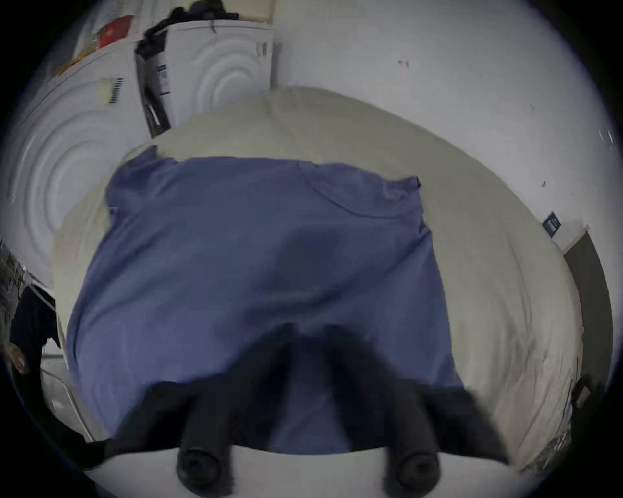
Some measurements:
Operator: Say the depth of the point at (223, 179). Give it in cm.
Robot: 18.6
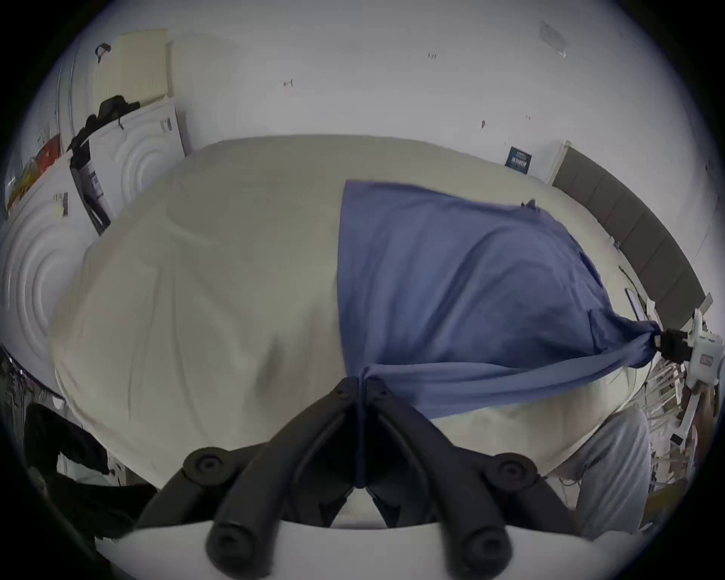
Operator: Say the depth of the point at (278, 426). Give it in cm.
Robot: 15.4
